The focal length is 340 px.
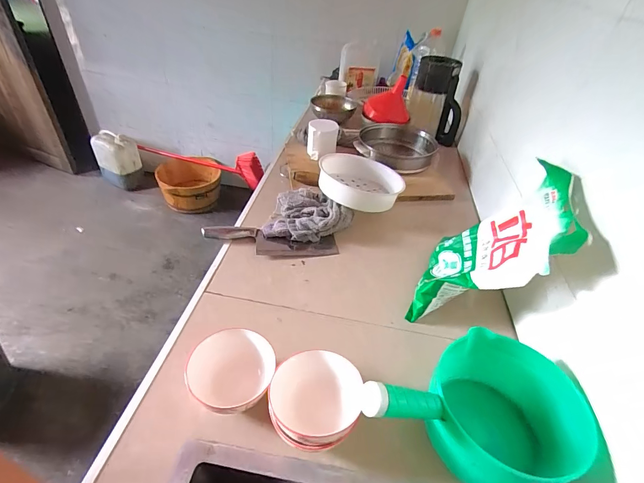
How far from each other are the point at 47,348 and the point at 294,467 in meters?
1.284

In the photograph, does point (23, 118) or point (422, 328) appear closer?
point (422, 328)

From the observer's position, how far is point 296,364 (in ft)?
1.521

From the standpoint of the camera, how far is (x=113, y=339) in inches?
50.98

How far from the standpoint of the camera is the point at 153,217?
1875mm

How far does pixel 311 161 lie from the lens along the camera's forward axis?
1008 mm

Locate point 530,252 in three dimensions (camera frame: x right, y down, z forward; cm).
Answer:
(30.3, 1.6, 49.6)

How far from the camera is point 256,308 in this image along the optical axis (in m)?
0.619

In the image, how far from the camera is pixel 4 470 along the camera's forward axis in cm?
25.9

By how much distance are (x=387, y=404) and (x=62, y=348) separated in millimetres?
1388

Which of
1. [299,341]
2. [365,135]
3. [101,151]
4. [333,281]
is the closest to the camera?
[299,341]

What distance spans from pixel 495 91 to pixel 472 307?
715 mm

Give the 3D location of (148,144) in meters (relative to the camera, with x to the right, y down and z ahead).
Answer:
(-1.024, -0.573, 2.014)

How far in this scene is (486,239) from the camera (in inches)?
24.26

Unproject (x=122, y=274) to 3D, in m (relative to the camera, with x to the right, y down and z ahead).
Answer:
(-0.891, 0.149, 1.525)

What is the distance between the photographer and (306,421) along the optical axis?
42.0 centimetres

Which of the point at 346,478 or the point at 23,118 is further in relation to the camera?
the point at 23,118

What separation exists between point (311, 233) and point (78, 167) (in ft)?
6.285

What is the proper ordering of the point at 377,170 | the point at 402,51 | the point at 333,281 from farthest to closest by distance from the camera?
the point at 402,51, the point at 377,170, the point at 333,281

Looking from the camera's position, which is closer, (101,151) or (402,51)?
(402,51)

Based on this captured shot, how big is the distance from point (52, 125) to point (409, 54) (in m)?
1.922

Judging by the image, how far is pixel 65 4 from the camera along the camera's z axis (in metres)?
1.677

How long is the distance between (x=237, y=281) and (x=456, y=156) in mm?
851
